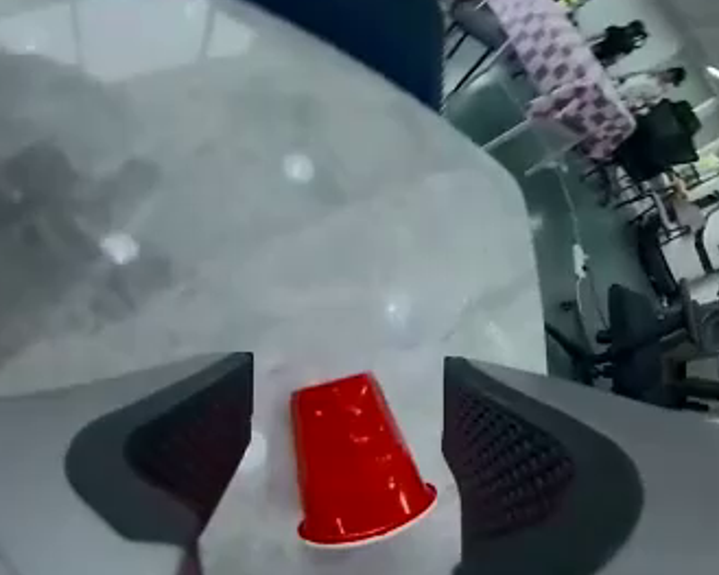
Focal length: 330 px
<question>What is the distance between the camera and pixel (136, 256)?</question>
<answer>17.0 centimetres.</answer>
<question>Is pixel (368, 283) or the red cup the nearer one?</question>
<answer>The red cup.</answer>
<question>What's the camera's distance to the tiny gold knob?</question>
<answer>No tiny gold knob in view.</answer>
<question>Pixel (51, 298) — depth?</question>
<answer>14.2 centimetres.</answer>
